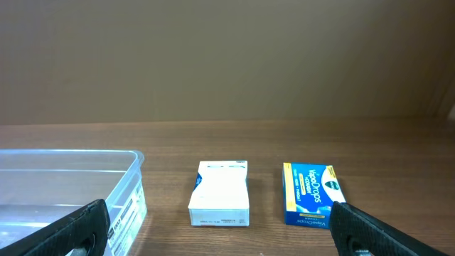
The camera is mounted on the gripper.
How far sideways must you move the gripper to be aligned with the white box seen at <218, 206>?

Left: 1.0 centimetres

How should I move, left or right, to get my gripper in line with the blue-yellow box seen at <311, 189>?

Right

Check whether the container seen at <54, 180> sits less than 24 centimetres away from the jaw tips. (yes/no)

No

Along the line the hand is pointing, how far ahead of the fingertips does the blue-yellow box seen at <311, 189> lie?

19.4 centimetres

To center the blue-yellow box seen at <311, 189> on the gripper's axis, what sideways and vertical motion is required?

Right: 12.4 centimetres, then down: 14.9 centimetres

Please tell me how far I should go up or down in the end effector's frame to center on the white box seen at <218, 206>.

Down: 14.6 centimetres

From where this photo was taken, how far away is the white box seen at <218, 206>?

29.8 centimetres

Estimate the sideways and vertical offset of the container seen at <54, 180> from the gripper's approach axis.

Left: 26.1 centimetres, then down: 14.6 centimetres

